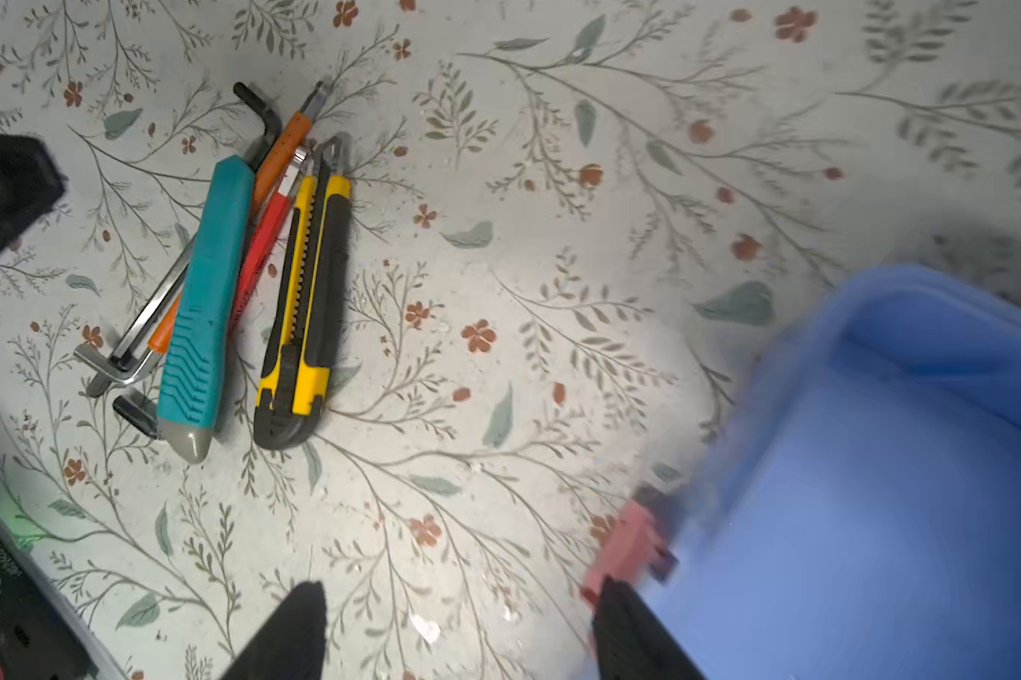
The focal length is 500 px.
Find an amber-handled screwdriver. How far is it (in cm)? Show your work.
Pixel: (299, 125)
Edges: (253, 199), (325, 83)
Apparent size = √((325 - 253)² + (199 - 83)²) = 137 px
Physical size ≈ 7.5 cm
Depth = focal length × physical size / apparent size = 500 × 7.5 / 137 = 27.4 cm
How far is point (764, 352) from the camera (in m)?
0.222
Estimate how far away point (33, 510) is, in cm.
32.3
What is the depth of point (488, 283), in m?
0.259
